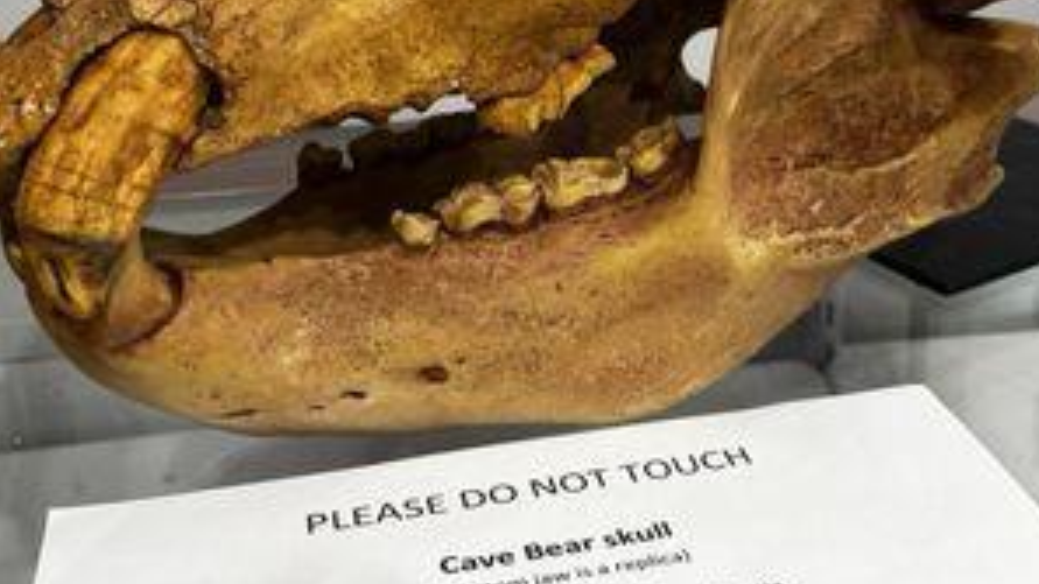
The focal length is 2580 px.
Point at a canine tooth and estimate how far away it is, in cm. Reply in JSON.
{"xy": [113, 141], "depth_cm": 75.6}
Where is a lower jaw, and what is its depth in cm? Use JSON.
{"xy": [460, 326], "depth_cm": 81.6}
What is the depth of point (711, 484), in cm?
84.6
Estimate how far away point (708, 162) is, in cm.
83.3
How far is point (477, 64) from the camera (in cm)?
82.6
